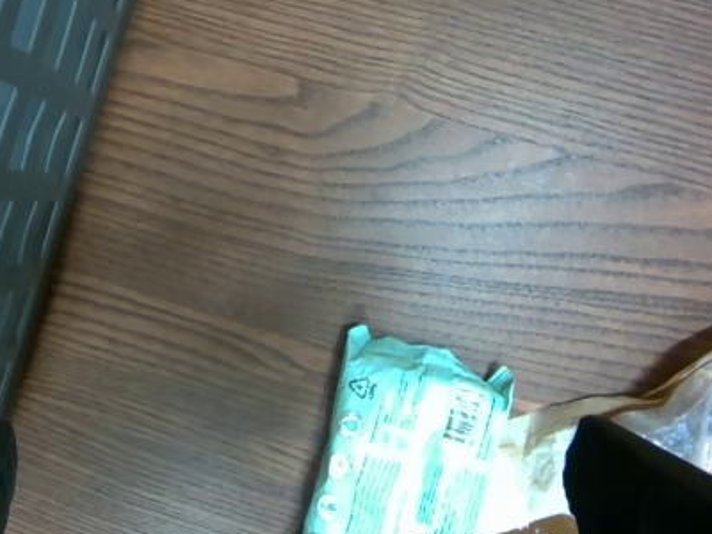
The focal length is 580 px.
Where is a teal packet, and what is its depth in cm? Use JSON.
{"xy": [419, 415], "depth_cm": 25.7}
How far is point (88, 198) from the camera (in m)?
0.289
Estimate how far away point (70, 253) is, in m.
0.291
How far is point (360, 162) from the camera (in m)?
0.280
